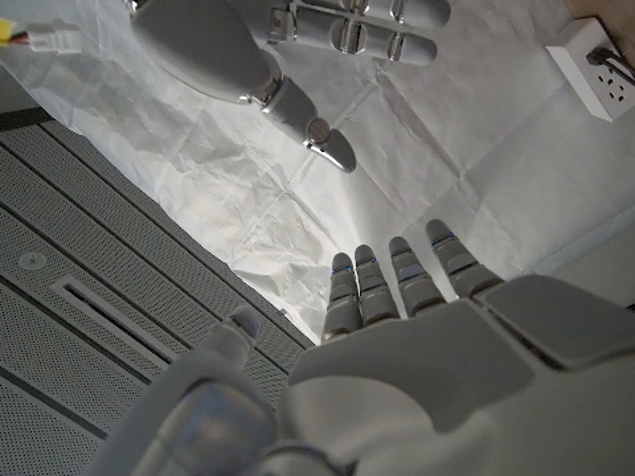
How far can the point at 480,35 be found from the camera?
477 mm

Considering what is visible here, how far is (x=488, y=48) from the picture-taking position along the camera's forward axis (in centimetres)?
48.0

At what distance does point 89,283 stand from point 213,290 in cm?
51.3

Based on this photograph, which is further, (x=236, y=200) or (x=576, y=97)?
(x=236, y=200)

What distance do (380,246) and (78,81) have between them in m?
0.756

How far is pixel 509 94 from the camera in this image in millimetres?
497

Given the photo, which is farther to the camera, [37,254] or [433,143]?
[37,254]

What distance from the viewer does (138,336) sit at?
3.997 ft

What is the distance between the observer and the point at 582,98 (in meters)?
0.468

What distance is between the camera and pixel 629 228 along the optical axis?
516 mm

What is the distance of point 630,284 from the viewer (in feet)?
4.025

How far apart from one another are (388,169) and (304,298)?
0.375 meters

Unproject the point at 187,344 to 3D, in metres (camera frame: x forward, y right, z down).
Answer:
(1.327, -0.578, 0.438)

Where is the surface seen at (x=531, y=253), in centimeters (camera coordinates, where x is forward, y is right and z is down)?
(57.1, 43.0, 2.9)

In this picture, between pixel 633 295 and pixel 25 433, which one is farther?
pixel 633 295

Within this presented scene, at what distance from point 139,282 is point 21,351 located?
42.2 cm

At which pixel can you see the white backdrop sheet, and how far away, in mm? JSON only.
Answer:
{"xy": [349, 226], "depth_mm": 623}

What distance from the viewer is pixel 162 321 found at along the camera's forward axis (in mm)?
1309
